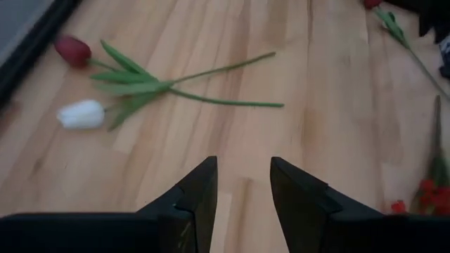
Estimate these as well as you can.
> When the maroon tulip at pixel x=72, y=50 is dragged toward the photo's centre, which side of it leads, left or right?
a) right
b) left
a)
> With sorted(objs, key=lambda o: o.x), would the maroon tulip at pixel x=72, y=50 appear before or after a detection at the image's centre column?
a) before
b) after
a)
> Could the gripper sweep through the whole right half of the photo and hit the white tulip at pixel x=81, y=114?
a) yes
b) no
b)
